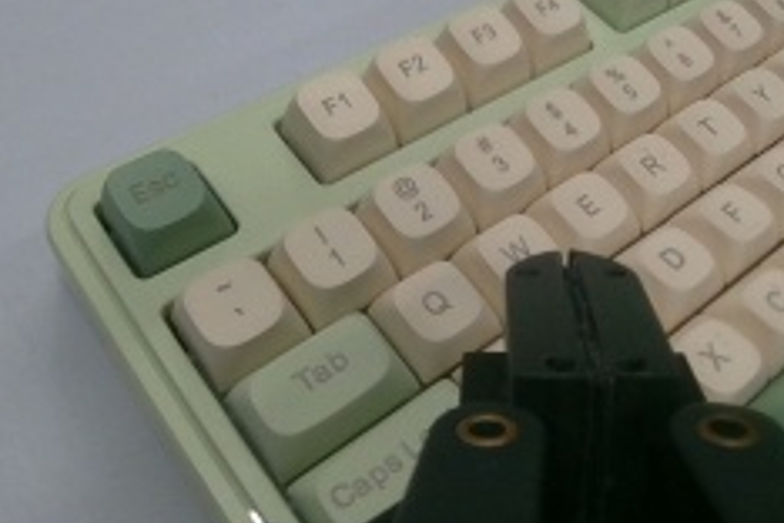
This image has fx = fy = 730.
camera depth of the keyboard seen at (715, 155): 156 millimetres.
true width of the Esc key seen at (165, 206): 19 millimetres.
